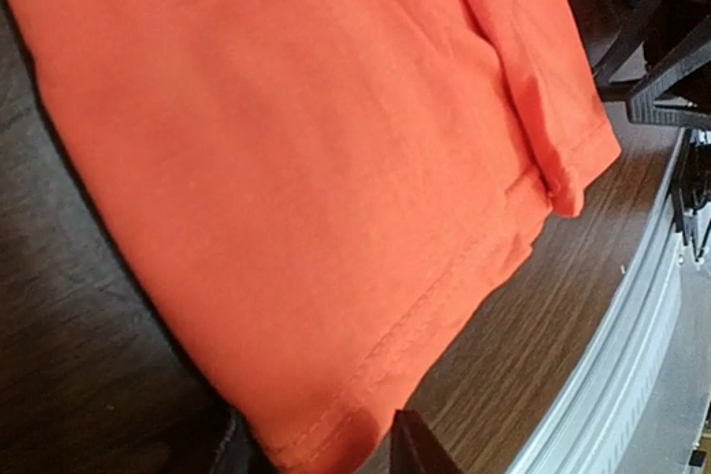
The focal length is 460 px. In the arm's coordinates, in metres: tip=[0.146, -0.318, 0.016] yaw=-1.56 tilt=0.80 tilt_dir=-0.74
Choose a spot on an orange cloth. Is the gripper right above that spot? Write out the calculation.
Orange cloth: pixel (323, 106)
Where the gripper would land: (304, 424)
Gap right in the picture: about 0.003 m
Gap up in the picture: about 0.074 m
Picture right, in the arm's axes = (cos(yaw), sin(yaw)) = (cos(-1.56), sin(-1.56)) = (0.011, -1.000)
Picture up, in the arm's axes = (-sin(yaw), cos(yaw)) = (1.000, 0.011)
Move = gap right * picture right + gap up * picture up = 0.003 * (0.011, -1.000) + 0.074 * (1.000, 0.011) = (0.074, -0.002) m
Target = tip + move = (0.146, -0.318) + (0.074, -0.002) = (0.220, -0.320) m
Length of the move = sqrt(0.074^2 + (-0.002)^2) = 0.074 m
Lined up (within 0.02 m)? 0.074 >= 0.02, so no
